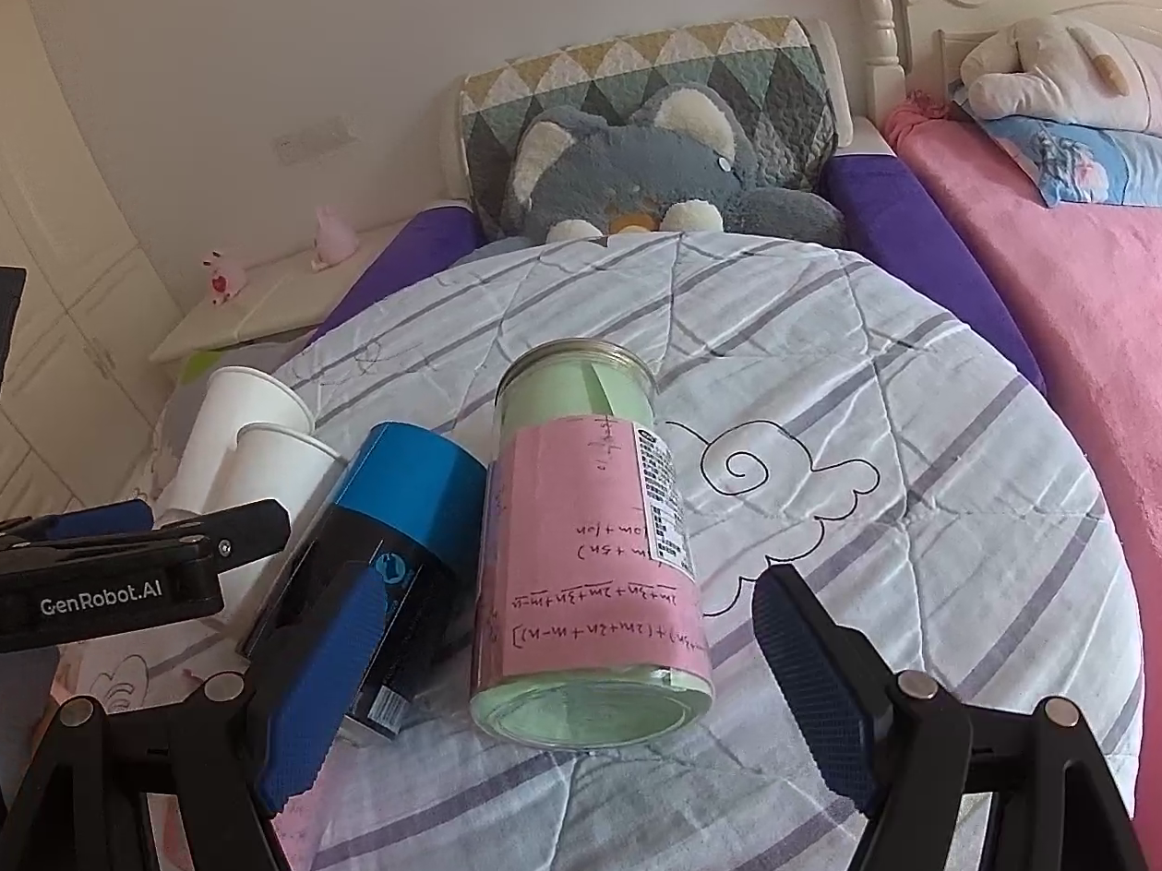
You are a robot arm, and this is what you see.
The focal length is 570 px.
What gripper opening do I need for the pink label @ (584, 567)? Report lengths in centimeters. 5.8
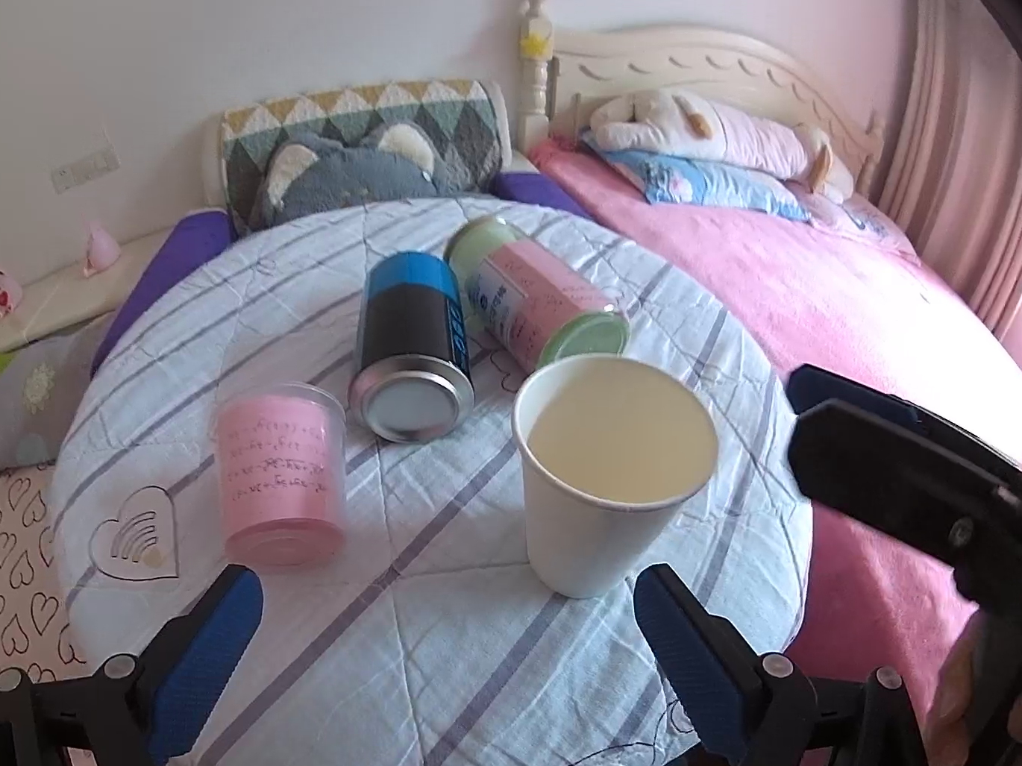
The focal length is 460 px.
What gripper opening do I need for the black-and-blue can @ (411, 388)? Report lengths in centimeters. 5.7
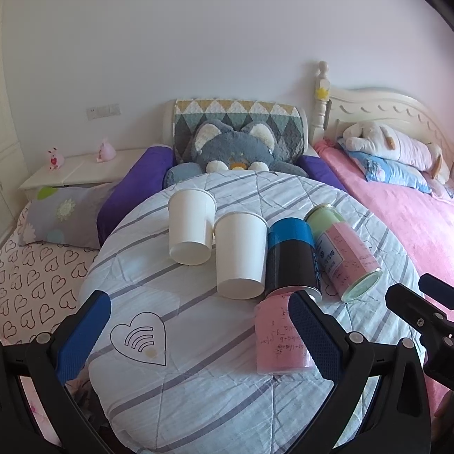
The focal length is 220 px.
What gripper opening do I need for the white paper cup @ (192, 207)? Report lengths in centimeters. 5.5
